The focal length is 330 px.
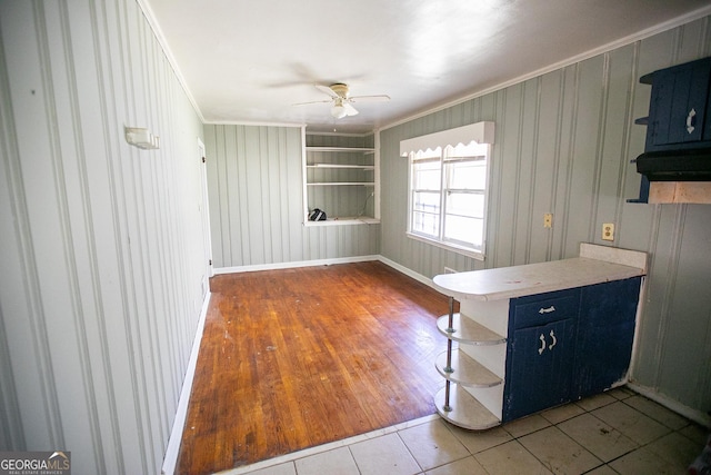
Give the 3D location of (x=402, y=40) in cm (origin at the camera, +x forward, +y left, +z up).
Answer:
(225, -32, 132)

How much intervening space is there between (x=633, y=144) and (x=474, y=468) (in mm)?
2275

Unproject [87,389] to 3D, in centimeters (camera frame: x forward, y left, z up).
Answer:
(106, 85, -48)

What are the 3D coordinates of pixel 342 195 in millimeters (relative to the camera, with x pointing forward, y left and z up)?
(6484, 248, 819)

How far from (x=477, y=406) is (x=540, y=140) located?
2.24 metres

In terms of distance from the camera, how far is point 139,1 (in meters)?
1.72

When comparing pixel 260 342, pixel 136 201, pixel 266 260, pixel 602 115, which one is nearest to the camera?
pixel 136 201

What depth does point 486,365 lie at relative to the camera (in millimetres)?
2104

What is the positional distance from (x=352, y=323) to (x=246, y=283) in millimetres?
2186

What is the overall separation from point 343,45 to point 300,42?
296 millimetres

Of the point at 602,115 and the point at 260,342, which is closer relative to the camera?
the point at 602,115

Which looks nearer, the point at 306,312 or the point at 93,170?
the point at 93,170

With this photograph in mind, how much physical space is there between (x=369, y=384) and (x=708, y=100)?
2595mm

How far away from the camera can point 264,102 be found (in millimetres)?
4020

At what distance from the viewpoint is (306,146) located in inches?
236

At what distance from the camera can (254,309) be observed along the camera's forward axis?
13.1ft

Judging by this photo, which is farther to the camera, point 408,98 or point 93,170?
point 408,98

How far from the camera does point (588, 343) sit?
2.16 metres

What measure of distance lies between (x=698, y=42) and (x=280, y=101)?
3535 mm

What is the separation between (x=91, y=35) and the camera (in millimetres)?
1184

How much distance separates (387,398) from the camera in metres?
2.32

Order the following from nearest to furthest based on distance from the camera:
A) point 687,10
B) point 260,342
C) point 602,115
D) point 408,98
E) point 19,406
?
point 19,406 < point 687,10 < point 602,115 < point 260,342 < point 408,98

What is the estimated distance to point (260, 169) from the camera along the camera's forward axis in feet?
18.1
